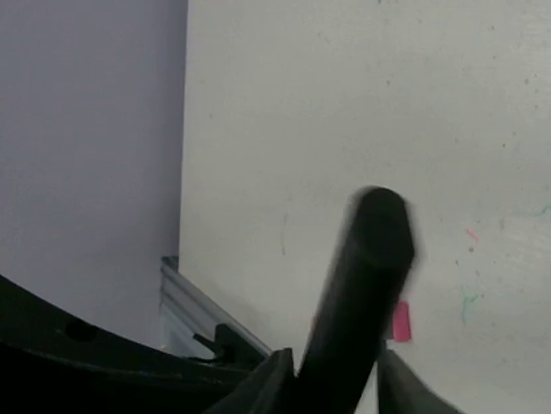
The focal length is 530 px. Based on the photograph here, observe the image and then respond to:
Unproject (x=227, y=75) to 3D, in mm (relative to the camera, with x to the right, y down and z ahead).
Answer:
(-53, -148, 624)

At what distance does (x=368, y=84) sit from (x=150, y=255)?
490mm

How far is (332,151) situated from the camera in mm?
466

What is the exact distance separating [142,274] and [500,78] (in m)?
0.616

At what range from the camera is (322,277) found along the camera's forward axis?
1.599ft

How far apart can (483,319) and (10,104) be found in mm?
584

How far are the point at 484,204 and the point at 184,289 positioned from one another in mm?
505

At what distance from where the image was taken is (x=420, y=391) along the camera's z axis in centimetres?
10.2

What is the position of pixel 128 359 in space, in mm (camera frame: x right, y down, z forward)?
(-44, 46, 161)

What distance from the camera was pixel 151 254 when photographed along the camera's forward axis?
2.636 ft

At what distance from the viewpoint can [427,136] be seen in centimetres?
37.3

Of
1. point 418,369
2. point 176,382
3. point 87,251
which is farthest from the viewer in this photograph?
point 87,251

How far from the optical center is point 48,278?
731 millimetres

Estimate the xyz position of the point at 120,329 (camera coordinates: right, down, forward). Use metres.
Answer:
(-0.231, 0.184, 0.804)

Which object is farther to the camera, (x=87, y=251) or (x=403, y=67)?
(x=87, y=251)

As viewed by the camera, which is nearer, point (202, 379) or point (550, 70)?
point (202, 379)

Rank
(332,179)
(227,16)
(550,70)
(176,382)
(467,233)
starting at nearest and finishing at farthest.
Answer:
(176,382) < (550,70) < (467,233) < (332,179) < (227,16)

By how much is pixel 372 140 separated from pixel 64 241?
1.580ft

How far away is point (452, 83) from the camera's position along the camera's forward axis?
0.352m

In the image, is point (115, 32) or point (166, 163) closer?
point (115, 32)

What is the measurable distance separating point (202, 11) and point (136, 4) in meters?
0.095

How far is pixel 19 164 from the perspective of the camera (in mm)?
681

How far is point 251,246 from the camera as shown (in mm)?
596
